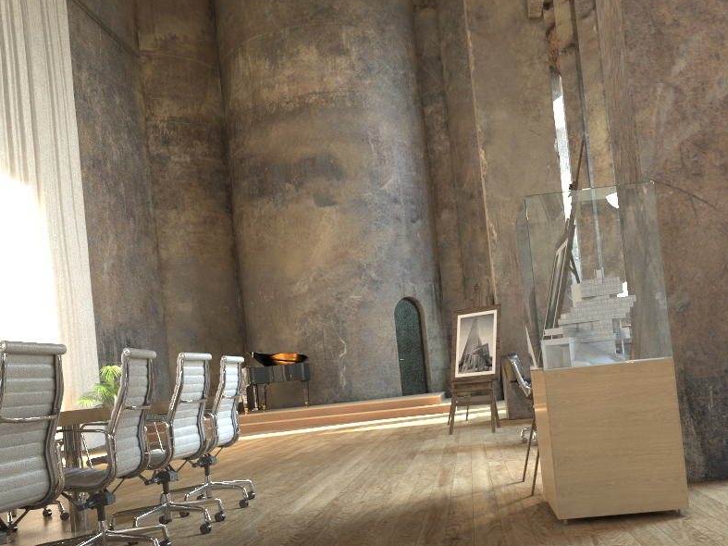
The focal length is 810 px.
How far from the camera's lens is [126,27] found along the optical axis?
1934cm

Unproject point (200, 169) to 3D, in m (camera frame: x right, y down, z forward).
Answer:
(-3.95, -2.46, 20.25)

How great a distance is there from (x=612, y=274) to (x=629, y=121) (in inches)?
2121

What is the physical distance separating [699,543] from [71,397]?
12.5 meters

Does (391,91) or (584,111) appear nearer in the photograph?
(584,111)

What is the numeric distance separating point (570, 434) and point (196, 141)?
58.5ft

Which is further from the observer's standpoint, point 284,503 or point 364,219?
point 364,219

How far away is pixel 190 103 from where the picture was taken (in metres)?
20.4

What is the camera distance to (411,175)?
19631 mm

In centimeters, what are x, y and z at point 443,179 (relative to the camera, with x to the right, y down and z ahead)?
(198, -228, 2045)

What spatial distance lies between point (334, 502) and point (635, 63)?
3.22m

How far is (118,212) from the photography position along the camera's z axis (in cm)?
1740

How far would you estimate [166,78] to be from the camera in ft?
66.0

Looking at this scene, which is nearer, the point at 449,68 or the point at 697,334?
the point at 697,334

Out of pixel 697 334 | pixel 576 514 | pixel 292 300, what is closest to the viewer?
pixel 576 514

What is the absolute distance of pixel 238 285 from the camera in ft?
67.6

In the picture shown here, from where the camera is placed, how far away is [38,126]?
558 inches

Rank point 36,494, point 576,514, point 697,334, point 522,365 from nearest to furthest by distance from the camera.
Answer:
1. point 36,494
2. point 576,514
3. point 697,334
4. point 522,365

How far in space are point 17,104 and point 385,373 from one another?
912 cm

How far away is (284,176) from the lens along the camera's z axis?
19.1 metres

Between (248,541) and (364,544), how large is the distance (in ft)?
2.35

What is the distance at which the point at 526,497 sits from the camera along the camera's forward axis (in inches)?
179

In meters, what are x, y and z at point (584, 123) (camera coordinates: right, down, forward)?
(3.39, -2.28, 12.68)
